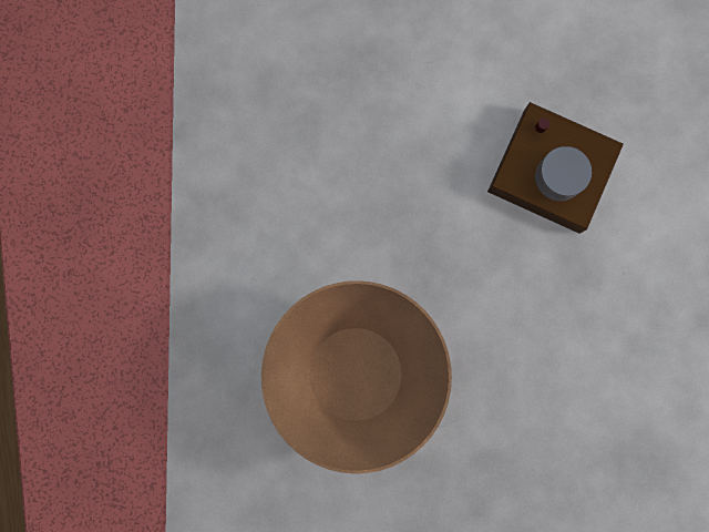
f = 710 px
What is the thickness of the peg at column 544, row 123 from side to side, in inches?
0.3

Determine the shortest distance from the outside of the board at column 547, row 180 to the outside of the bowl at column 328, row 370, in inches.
3.9

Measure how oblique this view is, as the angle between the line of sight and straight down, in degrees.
7

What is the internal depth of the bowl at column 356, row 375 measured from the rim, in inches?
1.6

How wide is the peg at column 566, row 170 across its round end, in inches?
1.3

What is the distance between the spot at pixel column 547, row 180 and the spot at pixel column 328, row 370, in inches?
7.4

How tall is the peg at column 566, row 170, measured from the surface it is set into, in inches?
0.6

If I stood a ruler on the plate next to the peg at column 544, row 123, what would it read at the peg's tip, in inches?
0.3

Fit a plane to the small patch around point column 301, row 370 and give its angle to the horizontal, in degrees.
55

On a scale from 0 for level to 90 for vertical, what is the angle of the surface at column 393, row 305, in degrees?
59

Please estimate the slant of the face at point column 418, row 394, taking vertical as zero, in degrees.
34

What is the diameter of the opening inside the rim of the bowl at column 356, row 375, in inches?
4.4

